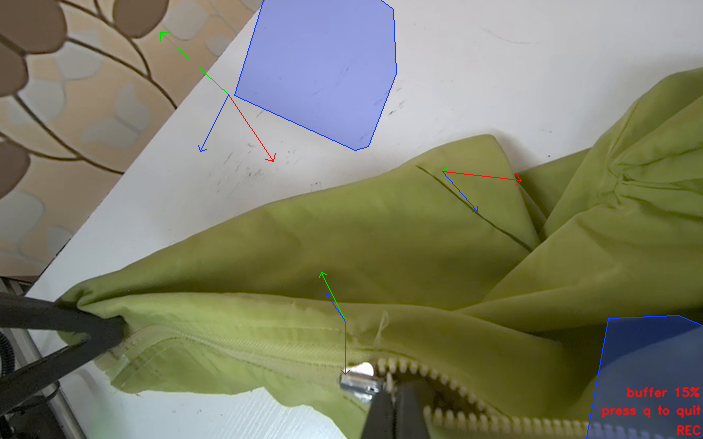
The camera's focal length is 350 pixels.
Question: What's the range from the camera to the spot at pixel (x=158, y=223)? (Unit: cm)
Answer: 46

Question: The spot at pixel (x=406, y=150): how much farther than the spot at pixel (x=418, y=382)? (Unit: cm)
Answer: 24

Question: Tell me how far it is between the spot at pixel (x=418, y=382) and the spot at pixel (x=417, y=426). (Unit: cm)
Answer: 4

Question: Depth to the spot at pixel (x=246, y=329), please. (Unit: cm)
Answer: 17

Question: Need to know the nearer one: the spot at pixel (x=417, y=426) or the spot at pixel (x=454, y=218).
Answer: spot at pixel (x=417, y=426)

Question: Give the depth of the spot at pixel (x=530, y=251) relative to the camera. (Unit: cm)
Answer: 25

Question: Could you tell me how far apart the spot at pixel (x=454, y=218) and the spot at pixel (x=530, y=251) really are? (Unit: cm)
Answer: 6

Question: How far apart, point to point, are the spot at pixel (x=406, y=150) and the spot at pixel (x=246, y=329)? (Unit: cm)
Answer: 24

